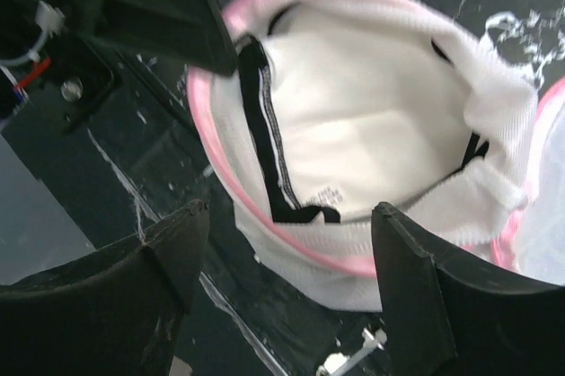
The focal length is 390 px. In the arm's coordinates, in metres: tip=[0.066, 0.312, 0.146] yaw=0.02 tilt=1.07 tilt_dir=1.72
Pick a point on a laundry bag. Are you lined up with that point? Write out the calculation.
Laundry bag: at (369, 111)
Where the gripper would land if lowered vertically: (315, 217)
Error right in the picture: about 0.028 m
Error up in the picture: about 0.064 m
Picture right, in the arm's axes = (cos(yaw), sin(yaw)) = (cos(0.02), sin(0.02)) = (1.000, 0.020)
Picture up, in the arm's axes = (-sin(yaw), cos(yaw)) = (-0.020, 1.000)
Move = error right * picture right + error up * picture up = 0.028 * (1.000, 0.020) + 0.064 * (-0.020, 1.000) = (0.027, 0.065) m
Target = tip + move = (0.066, 0.312) + (0.027, 0.065) = (0.093, 0.377) m
Distance to move = sqrt(0.027^2 + 0.065^2) = 0.070 m
Lined up (within 0.02 m)? 0.070 >= 0.02, so no
